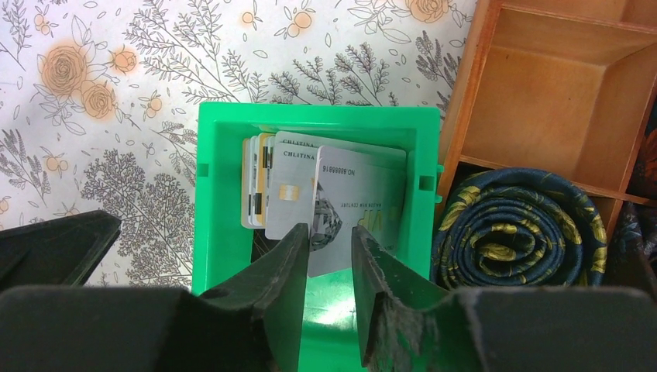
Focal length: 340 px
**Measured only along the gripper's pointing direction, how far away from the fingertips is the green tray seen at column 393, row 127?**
In the pointing direction, the distance still to close between the jaws and the green tray seen at column 393, row 127 is 0.040 meters.

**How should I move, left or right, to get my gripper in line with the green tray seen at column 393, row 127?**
In the photo, the green tray seen at column 393, row 127 is found to the right of the gripper.

